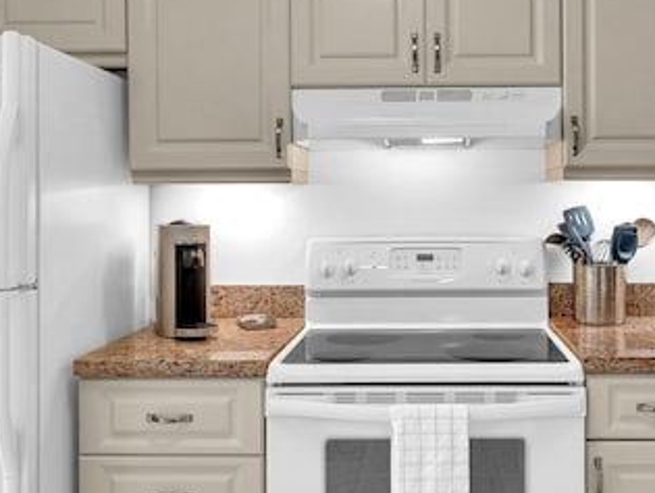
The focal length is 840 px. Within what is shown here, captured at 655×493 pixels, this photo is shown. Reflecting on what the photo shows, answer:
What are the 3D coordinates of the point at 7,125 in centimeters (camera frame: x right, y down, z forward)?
(-68, -26, 191)

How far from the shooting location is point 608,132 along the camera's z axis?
2328 mm

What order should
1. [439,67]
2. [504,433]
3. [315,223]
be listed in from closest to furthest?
1. [504,433]
2. [439,67]
3. [315,223]

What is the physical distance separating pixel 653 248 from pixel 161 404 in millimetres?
1600

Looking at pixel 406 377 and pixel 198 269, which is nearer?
pixel 406 377

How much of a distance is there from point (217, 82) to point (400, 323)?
35.5 inches

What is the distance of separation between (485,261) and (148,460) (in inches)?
43.5

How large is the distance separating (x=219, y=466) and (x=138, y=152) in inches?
37.0

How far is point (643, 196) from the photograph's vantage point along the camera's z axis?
2627 mm

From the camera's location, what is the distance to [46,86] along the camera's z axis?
2.06 meters

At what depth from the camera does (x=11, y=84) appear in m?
1.93

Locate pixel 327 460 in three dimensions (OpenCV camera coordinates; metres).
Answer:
(0.00, 0.52, 2.06)

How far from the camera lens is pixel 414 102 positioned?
7.67 ft

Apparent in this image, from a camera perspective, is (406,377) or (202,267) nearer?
(406,377)

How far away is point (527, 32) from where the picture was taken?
2.34 m

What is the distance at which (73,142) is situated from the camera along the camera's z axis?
2220 mm

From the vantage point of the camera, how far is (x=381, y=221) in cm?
275

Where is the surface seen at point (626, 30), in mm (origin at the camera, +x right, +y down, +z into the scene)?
(859, -622, 2300)

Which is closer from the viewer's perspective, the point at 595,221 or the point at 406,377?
the point at 406,377

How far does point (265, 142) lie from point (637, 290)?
1.28m

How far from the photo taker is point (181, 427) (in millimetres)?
2151

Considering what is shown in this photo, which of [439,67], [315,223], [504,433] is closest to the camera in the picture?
[504,433]

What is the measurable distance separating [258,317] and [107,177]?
614 millimetres
